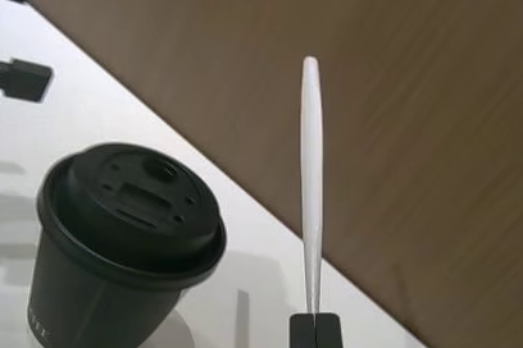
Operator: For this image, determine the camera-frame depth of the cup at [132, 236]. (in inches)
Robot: 8.4 in
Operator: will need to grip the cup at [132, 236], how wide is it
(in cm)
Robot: 11.4 cm
